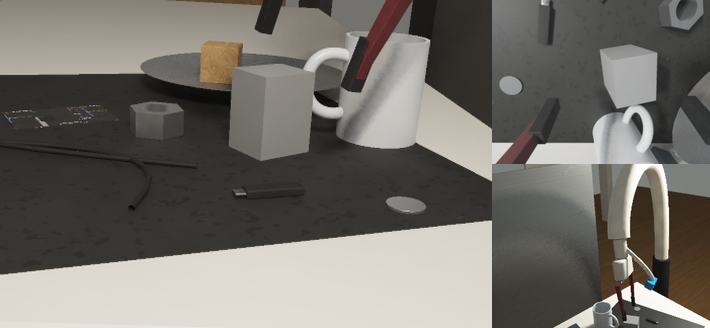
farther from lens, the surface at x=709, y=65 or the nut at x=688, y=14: The surface at x=709, y=65.
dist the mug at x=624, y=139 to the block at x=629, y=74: 0.081m.
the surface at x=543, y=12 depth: 0.140m.
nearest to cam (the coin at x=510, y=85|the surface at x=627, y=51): The surface at x=627, y=51.
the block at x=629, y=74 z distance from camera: 0.120m.
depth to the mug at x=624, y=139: 0.157m.
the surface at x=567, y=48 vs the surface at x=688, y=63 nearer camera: The surface at x=567, y=48.
